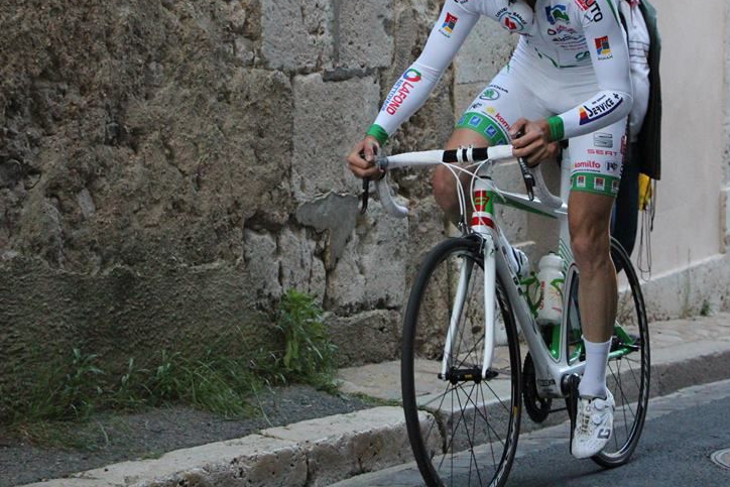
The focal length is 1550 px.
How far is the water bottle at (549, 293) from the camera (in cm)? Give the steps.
Edges: (552, 252), (547, 324)
Physical span ≈ 23.7 cm
Span in pixels = √((552 − 547)² + (324 − 252)²) = 72 px
Distance from the camera = focal length × physical span / span in pixels = 1550 × 23.7 / 72 = 510.2 cm
